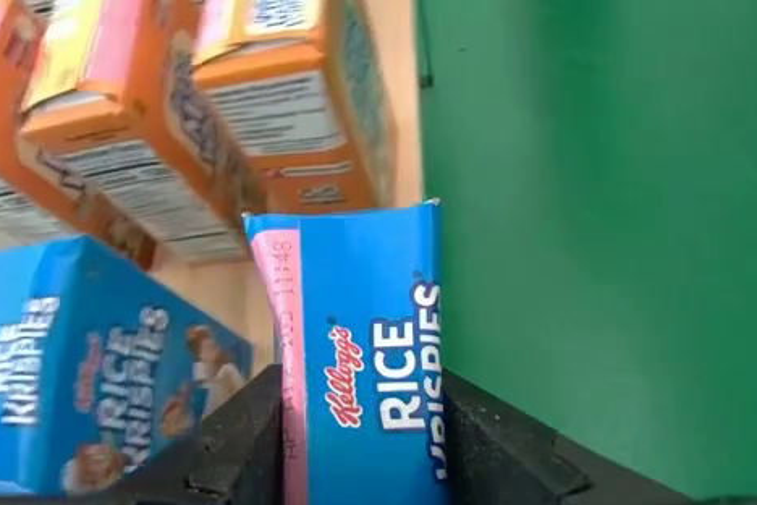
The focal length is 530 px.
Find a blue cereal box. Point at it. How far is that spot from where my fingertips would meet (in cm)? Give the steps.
Where the fingertips would meet: at (359, 388), depth: about 11.0 cm
Blue cereal box: at (364, 403), depth: about 8.3 cm
Ahead = object depth - fingertip depth = 8.3 - 11.0 = -2.7 cm
Right of the fingertips: about -0.2 cm
Down from the fingertips: about -0.2 cm
Distance = sqrt(ahead^2 + right^2 + down^2) = sqrt((-2.7)^2 + (-0.2)^2 + (-0.2)^2) = 2.7 cm
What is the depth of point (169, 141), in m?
0.19
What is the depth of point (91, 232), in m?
0.24
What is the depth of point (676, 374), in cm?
32.1
